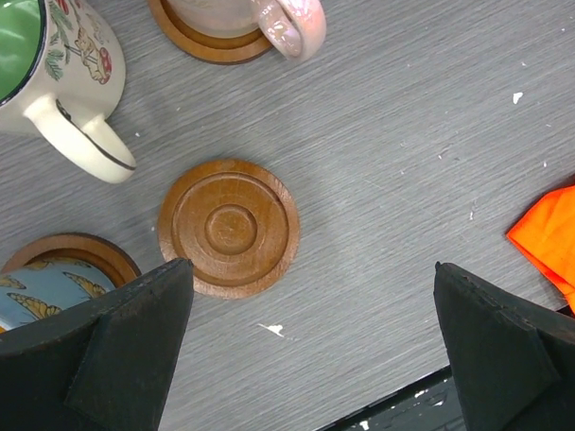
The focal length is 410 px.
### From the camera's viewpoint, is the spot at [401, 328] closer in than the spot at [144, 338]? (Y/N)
N.

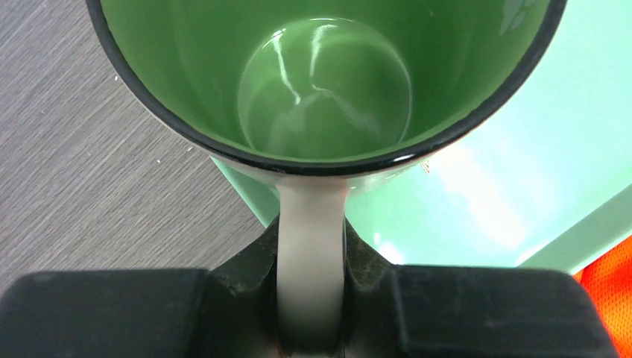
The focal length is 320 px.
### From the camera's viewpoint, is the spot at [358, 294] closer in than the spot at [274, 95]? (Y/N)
Y.

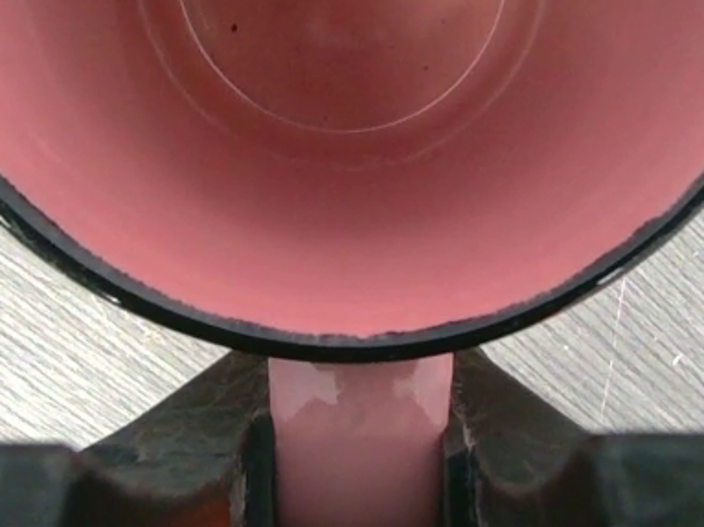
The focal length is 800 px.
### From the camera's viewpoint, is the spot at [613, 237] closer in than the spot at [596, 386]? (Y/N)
Y.

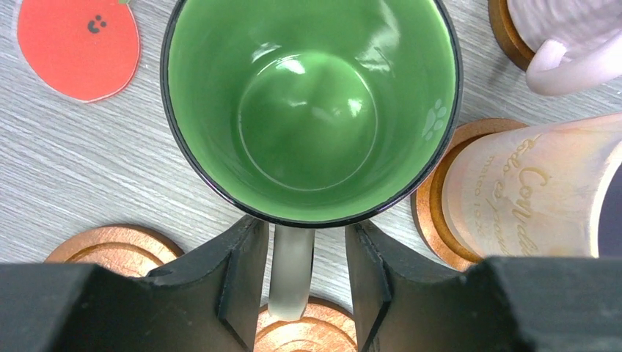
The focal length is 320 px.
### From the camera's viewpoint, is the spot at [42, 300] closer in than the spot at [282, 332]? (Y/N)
Y.

